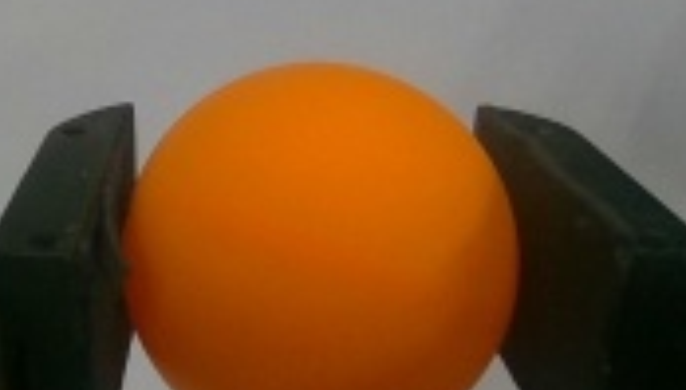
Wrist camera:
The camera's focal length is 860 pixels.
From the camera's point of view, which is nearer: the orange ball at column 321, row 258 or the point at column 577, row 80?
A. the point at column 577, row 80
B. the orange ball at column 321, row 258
B
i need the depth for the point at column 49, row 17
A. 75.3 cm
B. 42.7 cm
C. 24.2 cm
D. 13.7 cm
C
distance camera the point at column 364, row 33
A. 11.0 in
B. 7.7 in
A
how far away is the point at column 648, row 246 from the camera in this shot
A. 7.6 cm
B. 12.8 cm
A
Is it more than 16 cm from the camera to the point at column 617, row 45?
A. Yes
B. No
A
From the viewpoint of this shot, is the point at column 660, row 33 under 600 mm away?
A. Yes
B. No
A
